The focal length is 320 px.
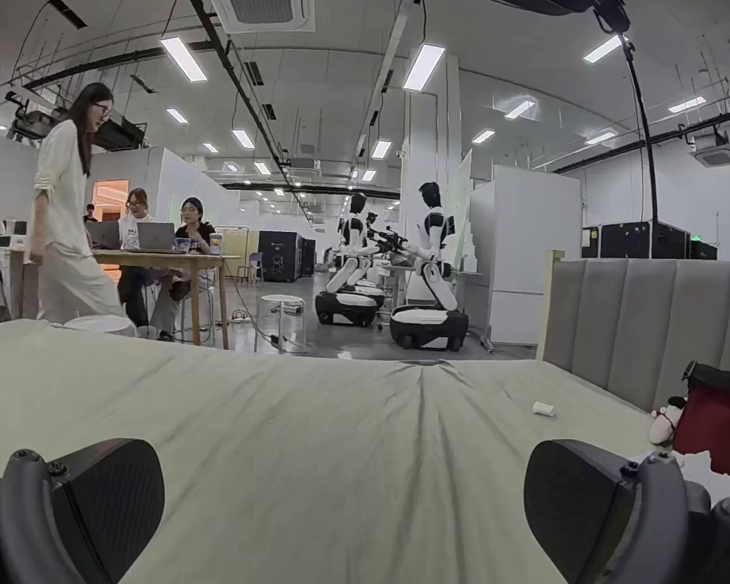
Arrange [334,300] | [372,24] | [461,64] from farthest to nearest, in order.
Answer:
1. [461,64]
2. [372,24]
3. [334,300]

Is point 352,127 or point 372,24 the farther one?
point 352,127

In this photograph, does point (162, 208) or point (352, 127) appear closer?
point (162, 208)

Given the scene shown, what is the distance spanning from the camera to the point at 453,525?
0.309 metres

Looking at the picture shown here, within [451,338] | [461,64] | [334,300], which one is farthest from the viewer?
[461,64]

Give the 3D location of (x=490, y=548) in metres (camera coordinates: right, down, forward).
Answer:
(0.140, 0.279, 0.265)

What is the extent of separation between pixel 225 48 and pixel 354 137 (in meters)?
4.980

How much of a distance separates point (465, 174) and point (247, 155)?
22.112ft

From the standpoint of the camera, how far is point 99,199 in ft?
18.846

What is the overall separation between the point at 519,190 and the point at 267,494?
3202 millimetres

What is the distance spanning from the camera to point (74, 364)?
1.887 ft

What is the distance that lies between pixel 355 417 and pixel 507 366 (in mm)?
577

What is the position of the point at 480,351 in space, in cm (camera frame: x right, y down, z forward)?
(109.4, 56.0, 291.8)

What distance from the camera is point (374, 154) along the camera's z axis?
7.045 meters

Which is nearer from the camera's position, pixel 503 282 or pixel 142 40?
pixel 503 282

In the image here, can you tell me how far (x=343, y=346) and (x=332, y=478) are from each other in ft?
8.047

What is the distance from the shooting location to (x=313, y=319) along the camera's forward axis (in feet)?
12.800

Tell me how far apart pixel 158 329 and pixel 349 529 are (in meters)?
2.403

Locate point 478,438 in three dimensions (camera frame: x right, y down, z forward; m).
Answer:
(0.202, 0.257, 0.513)

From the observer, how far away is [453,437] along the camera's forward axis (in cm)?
52.0

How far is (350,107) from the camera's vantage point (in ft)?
24.764

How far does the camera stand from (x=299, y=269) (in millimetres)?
8295

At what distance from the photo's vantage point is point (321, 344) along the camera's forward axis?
9.401ft
